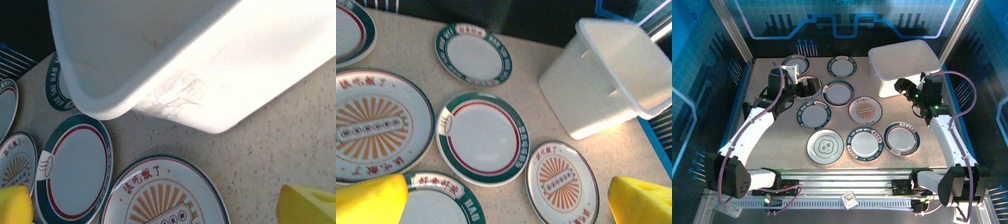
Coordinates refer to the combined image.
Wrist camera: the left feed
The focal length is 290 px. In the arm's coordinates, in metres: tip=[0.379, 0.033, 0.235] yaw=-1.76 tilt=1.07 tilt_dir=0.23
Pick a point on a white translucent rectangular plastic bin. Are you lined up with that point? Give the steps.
White translucent rectangular plastic bin: pixel (207, 26)
Going straight down, the gripper lands at: (303, 222)
Error right in the image: about 0.009 m (measured in the arm's xy plane; from this camera angle, the point appears left of the landing spot)
Error up in the image: about 0.093 m
Image right, in the arm's axes = (cos(yaw), sin(yaw)) = (cos(-1.76), sin(-1.76)) = (-0.188, -0.982)
Image up, in the arm's axes = (-sin(yaw), cos(yaw)) = (0.982, -0.188)
Move = error right * image right + error up * image up = 0.009 * (-0.188, -0.982) + 0.093 * (0.982, -0.188) = (0.090, -0.026) m
New position = tip + move = (0.379, 0.033) + (0.090, -0.026) = (0.469, 0.007) m
Length of the move = sqrt(0.090^2 + (-0.026)^2) = 0.094 m
Lined up (within 0.02 m)? 0.094 >= 0.02, so no
